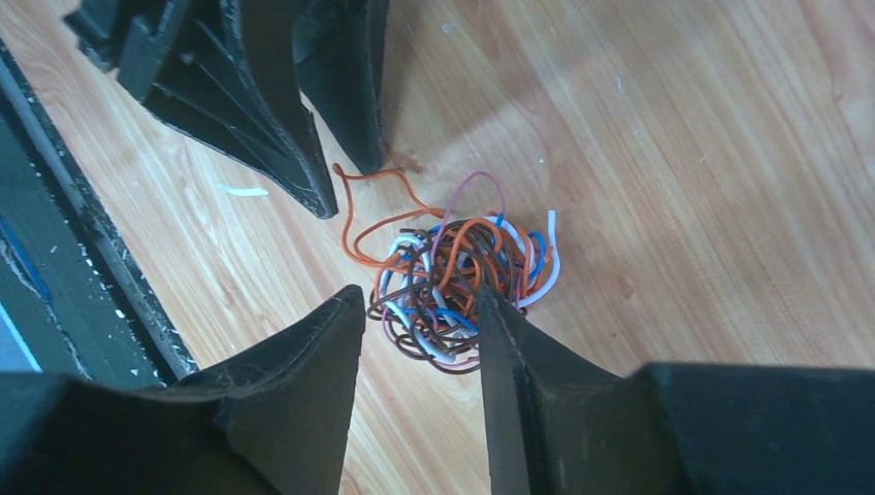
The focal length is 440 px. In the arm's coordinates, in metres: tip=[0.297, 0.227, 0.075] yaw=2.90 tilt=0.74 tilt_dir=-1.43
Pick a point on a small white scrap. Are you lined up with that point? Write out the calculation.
Small white scrap: at (241, 191)
Where the gripper would land if lowered straight down: (437, 280)
Error right in the picture ≈ -0.128 m
Error up in the picture ≈ 0.028 m
Picture right, in the arm's axes = (cos(yaw), sin(yaw)) = (cos(2.90), sin(2.90)) = (-0.971, 0.239)
Picture up, in the arm's axes = (-sin(yaw), cos(yaw)) = (-0.239, -0.971)
Move = error right × picture right + error up × picture up = -0.128 × (-0.971, 0.239) + 0.028 × (-0.239, -0.971) = (0.118, -0.058) m
New position = tip + move = (0.297, 0.227) + (0.118, -0.058) = (0.415, 0.169) m
Distance to move = √(0.118² + (-0.058)²) = 0.131 m
Lined up (within 0.02 m)? 0.131 ≥ 0.02, so no
